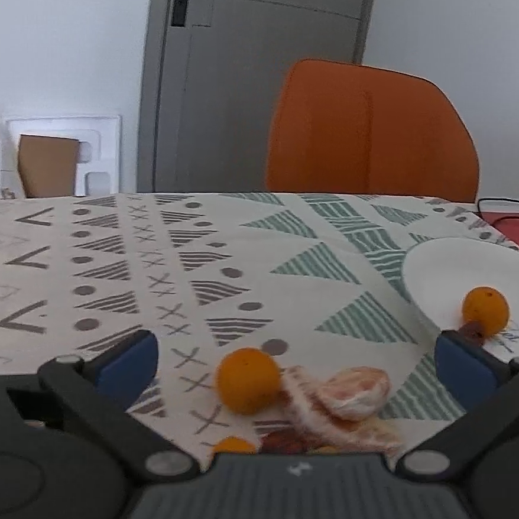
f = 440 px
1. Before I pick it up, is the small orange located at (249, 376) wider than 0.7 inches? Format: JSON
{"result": true}
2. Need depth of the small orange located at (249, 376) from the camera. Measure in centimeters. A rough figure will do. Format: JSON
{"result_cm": 24}
